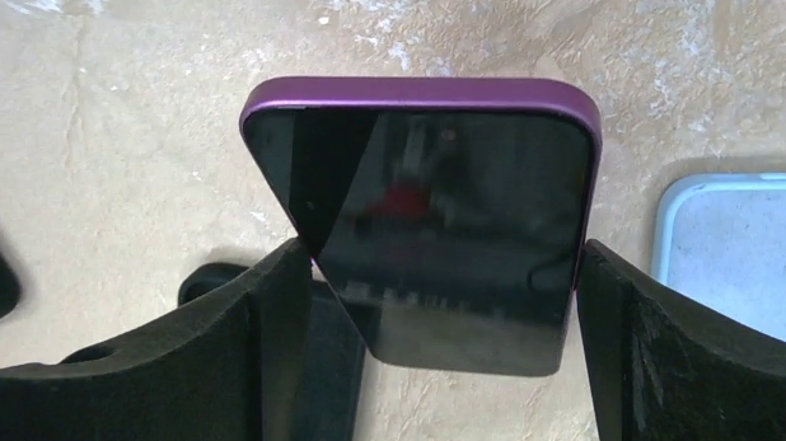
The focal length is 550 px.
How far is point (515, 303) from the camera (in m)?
0.151
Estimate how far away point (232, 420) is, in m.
0.091
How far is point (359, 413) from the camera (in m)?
0.242
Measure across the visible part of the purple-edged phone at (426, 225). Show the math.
Real size ≈ 6.4 cm
Opposite edges: (294, 225), (586, 227)
Apparent size = √((586 − 294)² + (227 − 225)²) = 292 px
